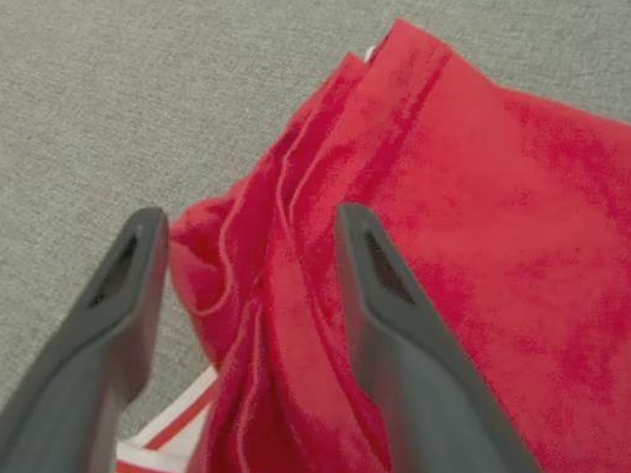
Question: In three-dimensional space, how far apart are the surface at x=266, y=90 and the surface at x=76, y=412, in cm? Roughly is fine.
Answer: About 19 cm.

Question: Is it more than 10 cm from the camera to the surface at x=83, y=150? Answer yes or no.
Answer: Yes.

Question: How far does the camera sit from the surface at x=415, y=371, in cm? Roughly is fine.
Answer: About 8 cm.

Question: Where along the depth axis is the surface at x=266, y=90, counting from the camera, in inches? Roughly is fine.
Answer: About 10 in.

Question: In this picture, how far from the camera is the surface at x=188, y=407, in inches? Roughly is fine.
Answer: About 7 in.

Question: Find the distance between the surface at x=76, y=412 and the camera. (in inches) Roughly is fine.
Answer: About 3 in.

